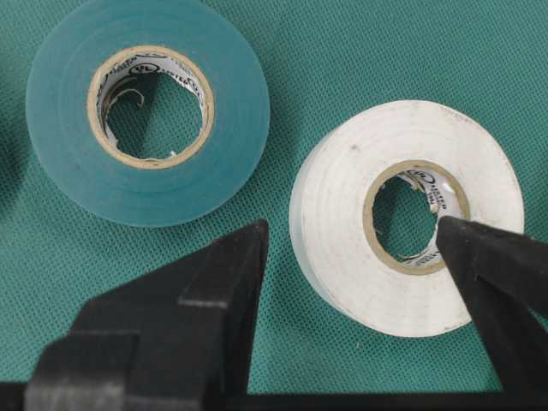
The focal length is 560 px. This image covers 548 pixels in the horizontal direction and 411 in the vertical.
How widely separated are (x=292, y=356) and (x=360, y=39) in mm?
113

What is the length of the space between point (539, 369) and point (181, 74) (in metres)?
0.129

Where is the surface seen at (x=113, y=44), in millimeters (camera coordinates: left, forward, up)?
(46, 164, 50)

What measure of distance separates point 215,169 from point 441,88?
0.091 m

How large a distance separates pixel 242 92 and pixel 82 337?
0.109 metres

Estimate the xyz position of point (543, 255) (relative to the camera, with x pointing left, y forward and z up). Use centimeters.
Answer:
(-5.5, 11.1, -0.8)

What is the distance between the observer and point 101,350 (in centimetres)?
7.5

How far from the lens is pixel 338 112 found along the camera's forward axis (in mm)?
194

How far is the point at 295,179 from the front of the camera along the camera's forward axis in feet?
0.623

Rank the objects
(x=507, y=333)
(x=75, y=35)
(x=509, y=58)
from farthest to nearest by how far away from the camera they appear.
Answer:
(x=509, y=58) > (x=75, y=35) > (x=507, y=333)

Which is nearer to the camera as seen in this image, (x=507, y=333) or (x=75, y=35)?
(x=507, y=333)

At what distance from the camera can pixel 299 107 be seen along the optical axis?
0.192 metres

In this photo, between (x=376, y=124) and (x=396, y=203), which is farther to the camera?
(x=396, y=203)

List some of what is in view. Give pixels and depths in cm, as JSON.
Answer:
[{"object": "white roll", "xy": [342, 197], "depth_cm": 17.3}]

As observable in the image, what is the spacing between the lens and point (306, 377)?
18.8cm

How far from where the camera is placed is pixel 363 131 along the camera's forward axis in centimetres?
17.5

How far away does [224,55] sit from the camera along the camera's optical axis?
17.0 cm

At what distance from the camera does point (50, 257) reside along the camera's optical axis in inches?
6.90
